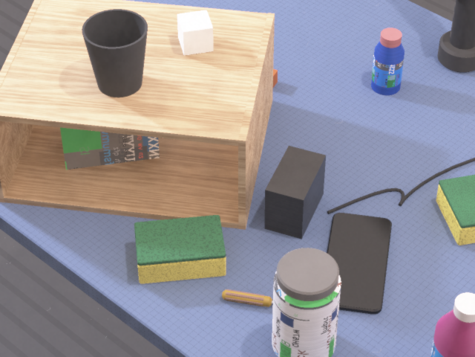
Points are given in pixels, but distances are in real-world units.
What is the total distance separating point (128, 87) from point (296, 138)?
294 mm

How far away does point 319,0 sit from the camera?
1.90 metres

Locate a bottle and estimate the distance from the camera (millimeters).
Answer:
(388, 62), 1691 millimeters

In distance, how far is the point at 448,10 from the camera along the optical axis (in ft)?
11.41

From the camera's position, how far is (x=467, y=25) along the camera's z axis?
5.655 feet

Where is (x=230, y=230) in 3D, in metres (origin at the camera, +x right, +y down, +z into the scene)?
(-0.009, 0.067, 1.538)

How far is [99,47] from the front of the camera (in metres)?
1.43

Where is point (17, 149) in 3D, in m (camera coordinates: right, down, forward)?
(-0.299, -0.040, 1.606)

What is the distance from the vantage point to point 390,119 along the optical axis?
66.72 inches

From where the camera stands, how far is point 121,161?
1.61m

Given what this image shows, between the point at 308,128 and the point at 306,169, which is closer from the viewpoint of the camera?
the point at 306,169

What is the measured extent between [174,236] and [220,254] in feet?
0.21

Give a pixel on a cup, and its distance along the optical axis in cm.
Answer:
(116, 62), 144.1 cm

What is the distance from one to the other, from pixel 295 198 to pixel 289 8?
505 millimetres

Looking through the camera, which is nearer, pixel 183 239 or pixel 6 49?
pixel 183 239

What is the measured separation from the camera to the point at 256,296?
4.724 feet

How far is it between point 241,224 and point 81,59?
0.988 feet

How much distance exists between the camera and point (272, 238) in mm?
1528
